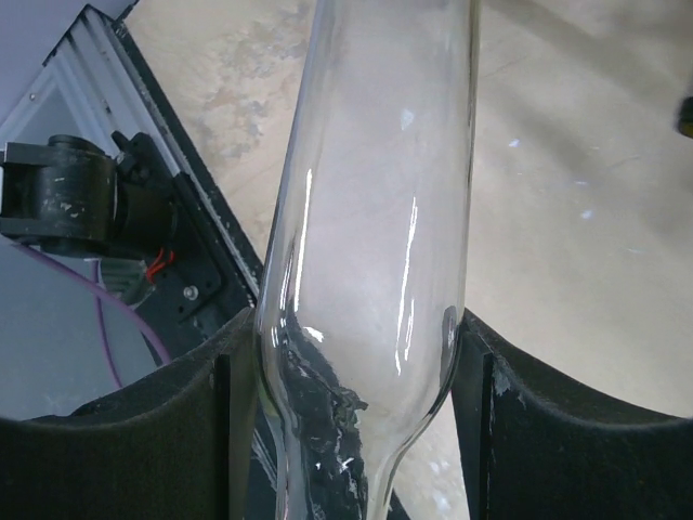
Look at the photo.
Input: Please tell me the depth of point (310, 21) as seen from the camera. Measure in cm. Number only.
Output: 42.2
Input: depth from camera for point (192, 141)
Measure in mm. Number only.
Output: 478
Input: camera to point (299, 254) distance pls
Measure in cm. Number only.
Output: 12.4
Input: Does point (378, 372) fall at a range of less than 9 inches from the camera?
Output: yes
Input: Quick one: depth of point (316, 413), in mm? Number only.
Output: 115
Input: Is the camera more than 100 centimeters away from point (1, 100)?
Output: no
